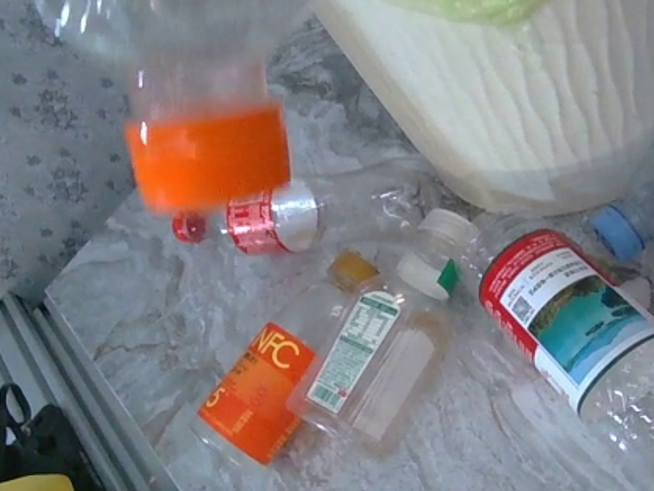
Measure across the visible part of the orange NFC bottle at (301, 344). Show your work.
Physical size ≈ 17.8 cm
Edge pixels: (221, 452), (365, 259)
Size in pixels = sqrt((365 - 221)^2 + (452 - 259)^2) = 241 px
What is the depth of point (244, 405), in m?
0.379
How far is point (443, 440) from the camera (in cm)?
37.2
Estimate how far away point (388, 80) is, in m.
0.342
